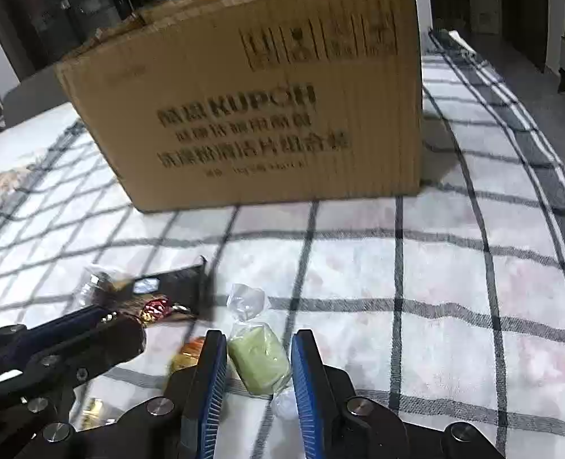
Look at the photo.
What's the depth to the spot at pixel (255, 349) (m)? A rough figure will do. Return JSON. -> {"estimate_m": 0.12}
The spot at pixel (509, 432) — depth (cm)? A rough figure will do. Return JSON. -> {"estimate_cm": 12}
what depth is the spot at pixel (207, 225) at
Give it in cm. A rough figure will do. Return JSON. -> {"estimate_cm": 27}
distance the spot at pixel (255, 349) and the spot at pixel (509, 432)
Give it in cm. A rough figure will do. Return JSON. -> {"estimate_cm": 13}
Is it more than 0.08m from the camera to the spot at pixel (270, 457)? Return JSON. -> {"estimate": true}
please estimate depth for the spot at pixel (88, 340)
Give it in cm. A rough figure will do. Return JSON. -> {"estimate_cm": 12}
